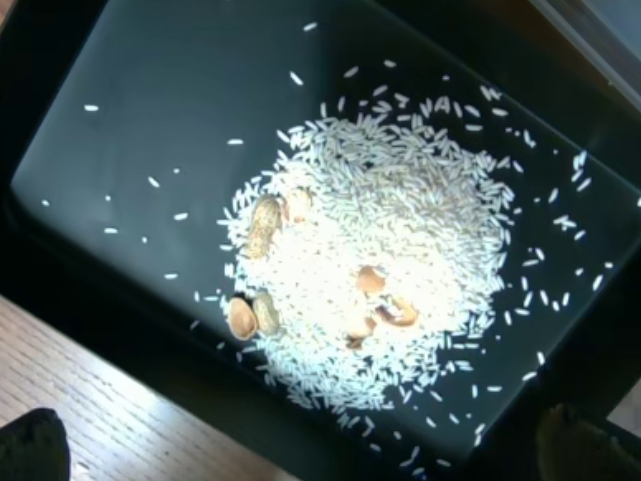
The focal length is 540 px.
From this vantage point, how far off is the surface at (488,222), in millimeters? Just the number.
237
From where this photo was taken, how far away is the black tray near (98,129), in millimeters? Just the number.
231
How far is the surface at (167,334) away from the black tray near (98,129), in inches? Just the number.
3.8
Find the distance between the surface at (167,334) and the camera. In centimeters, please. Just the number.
24.5
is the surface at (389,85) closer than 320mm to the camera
Yes.
